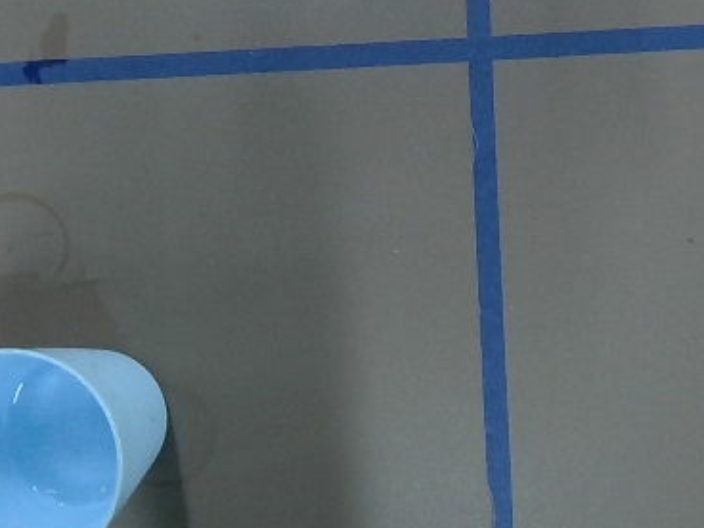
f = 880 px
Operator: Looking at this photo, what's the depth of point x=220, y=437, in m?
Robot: About 0.377m.
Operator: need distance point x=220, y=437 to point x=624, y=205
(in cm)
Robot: Roughly 19.4cm.
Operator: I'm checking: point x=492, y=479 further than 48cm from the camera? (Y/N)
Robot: N.
